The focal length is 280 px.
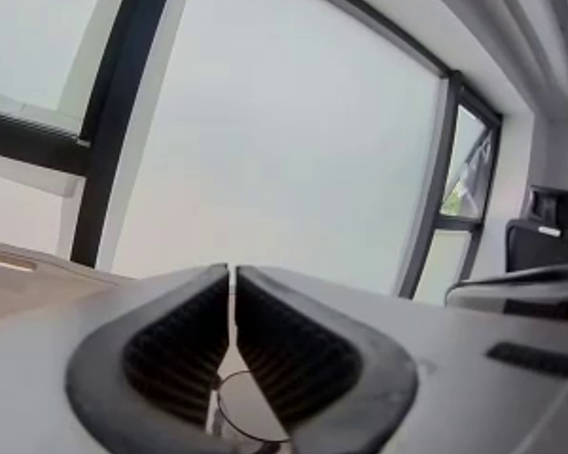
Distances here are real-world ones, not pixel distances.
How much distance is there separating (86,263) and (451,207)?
7.281 feet

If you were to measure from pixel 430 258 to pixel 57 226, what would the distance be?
209.0 cm

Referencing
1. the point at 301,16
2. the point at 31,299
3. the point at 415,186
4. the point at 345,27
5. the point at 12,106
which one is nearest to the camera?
the point at 31,299

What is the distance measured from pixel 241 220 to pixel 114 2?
0.855 m

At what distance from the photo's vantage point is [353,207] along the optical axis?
1.354 m

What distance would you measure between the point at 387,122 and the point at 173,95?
1.028 meters

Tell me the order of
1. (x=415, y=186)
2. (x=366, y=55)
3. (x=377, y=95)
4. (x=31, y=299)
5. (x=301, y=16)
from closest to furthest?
(x=31, y=299)
(x=301, y=16)
(x=366, y=55)
(x=377, y=95)
(x=415, y=186)

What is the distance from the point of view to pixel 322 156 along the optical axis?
1.165 meters

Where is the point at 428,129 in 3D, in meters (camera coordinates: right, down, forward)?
(0.853, -0.507, 1.545)

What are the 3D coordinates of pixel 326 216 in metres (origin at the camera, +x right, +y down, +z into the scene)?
(0.184, -0.042, 1.278)

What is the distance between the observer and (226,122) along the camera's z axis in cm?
89.6

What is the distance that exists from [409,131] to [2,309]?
1.673 m

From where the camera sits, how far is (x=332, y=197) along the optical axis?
126.4cm

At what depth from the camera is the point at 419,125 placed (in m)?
1.484

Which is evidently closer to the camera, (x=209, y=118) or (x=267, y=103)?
(x=209, y=118)

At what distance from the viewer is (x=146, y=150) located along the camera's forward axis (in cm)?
79.2

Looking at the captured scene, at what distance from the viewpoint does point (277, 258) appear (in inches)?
47.46

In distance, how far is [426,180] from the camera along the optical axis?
1644mm

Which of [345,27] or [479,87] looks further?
[479,87]

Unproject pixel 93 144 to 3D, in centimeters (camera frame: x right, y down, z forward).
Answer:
(-49.5, -18.9, 62.2)

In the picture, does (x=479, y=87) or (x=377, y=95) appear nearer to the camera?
(x=377, y=95)

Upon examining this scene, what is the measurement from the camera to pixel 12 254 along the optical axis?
38.8 centimetres

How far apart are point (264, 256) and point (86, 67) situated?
3.034ft
